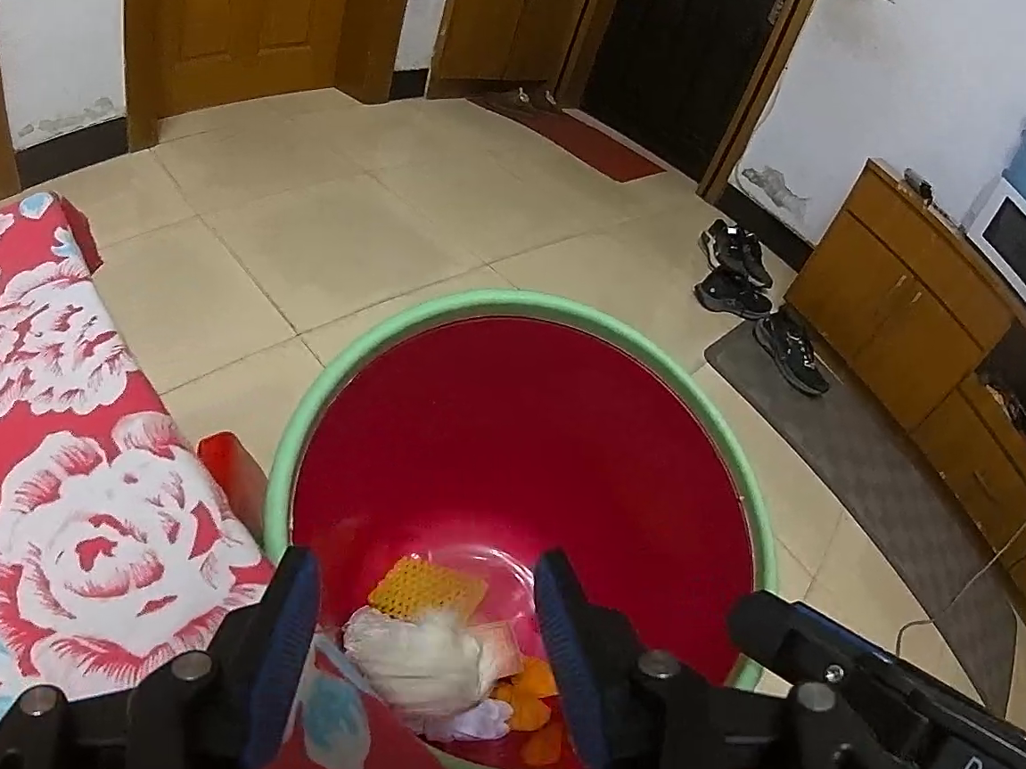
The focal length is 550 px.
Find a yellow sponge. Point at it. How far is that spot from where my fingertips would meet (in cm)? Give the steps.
Where the fingertips would meet: pixel (433, 563), depth ≈ 13.1 cm
Yellow sponge: pixel (413, 588), depth ≈ 42.2 cm
Forward = object depth − fingertip depth = 42.2 − 13.1 = 29.1 cm
Right of the fingertips ≈ -1.6 cm
Down from the fingertips ≈ 9.9 cm
Total distance = √(forward² + right² + down²) = √(29.1² + (-1.6)² + 9.9²) = 30.8 cm
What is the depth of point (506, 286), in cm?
120.6
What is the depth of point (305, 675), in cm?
13.8
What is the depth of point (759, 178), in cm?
170.7
